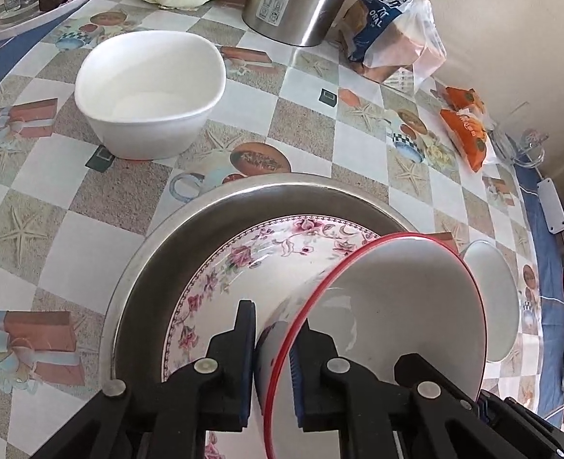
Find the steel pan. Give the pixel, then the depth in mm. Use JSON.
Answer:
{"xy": [155, 267], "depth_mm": 133}

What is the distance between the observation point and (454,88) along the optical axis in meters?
0.422

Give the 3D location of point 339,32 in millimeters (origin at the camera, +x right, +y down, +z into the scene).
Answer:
(95, -312, 391)

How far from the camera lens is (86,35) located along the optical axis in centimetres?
24.5

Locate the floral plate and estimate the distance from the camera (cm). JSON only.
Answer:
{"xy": [222, 282], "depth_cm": 15.6}

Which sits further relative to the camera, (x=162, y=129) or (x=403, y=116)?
(x=403, y=116)

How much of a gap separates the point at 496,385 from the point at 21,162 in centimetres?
54.8

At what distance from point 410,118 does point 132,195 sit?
35.8 cm

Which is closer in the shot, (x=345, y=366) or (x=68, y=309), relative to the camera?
(x=345, y=366)

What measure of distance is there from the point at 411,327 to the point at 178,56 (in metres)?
0.266

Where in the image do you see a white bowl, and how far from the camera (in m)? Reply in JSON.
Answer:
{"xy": [150, 93], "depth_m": 0.241}

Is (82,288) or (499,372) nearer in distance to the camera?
(82,288)

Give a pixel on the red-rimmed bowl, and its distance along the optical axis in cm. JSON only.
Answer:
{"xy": [392, 312], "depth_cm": 15.2}

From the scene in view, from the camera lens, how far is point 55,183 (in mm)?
182

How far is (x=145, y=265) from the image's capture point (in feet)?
0.427

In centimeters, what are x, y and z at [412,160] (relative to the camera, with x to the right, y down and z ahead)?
(15.8, -8.4, 32.9)

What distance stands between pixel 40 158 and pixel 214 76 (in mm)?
163

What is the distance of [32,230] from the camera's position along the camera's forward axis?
6.40 inches

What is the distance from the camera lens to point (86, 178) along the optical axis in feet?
0.633

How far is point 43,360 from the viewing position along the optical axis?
0.443 feet

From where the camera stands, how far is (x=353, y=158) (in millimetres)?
294
